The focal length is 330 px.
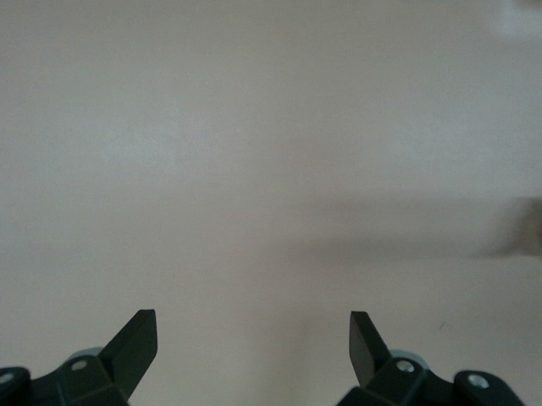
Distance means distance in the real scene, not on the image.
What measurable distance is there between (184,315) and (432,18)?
2.434 ft

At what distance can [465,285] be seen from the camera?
2.197 feet

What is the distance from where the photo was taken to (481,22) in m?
0.61

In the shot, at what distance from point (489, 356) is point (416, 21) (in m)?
0.70

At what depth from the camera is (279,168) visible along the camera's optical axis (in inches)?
24.65

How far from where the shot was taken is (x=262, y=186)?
629 mm

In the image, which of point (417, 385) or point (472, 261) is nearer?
point (417, 385)

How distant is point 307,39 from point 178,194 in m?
0.38

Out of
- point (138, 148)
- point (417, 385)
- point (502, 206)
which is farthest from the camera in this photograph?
point (502, 206)

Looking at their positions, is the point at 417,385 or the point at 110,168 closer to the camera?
the point at 417,385

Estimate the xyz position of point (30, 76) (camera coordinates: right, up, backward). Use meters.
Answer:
(-0.438, 0.235, -0.588)

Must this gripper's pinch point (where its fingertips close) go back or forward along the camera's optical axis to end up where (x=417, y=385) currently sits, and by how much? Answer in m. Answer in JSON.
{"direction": "back", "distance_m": 0.068}

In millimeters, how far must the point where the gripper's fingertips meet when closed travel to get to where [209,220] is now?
483

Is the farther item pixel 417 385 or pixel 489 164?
pixel 489 164

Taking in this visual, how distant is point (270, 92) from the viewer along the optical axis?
0.61 metres

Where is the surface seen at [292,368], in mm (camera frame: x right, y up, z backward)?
(39, -336, -678)

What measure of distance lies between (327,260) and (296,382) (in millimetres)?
269

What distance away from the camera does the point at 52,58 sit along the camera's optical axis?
58.6 centimetres

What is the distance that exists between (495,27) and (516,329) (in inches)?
23.92

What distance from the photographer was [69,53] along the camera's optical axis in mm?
586

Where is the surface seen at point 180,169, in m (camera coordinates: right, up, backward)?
(-0.175, 0.070, -0.619)

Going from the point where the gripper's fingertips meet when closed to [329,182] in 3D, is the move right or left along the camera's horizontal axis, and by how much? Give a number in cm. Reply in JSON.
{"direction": "right", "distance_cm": 11.7}

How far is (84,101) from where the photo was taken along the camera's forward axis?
0.60m

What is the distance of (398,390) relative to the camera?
9.4cm

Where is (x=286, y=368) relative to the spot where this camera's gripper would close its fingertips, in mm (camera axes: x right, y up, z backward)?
(37, -273, -513)

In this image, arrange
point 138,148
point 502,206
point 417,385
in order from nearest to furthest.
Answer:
point 417,385 → point 138,148 → point 502,206

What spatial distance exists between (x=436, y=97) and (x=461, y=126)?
7.6 cm
